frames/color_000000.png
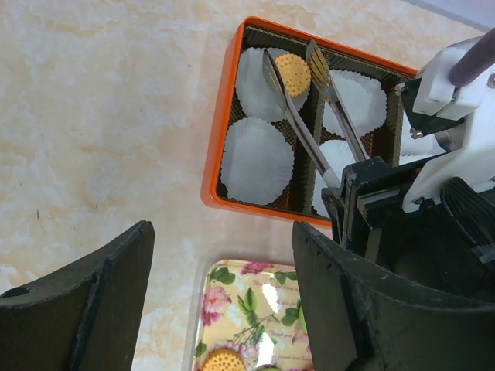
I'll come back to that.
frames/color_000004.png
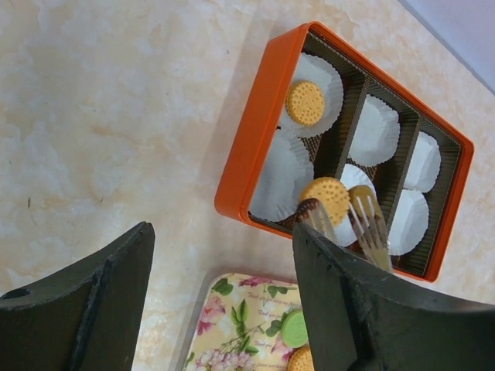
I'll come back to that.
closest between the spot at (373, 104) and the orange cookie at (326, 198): orange cookie at (326, 198)
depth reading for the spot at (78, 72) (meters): 0.266
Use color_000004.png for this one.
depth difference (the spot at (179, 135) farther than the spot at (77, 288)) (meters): 0.244
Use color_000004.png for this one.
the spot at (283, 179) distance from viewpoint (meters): 0.369
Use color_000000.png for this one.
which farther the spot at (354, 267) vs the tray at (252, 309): tray at (252, 309)
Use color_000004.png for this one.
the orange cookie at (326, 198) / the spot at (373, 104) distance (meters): 0.160
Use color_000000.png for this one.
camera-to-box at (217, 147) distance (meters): 0.327
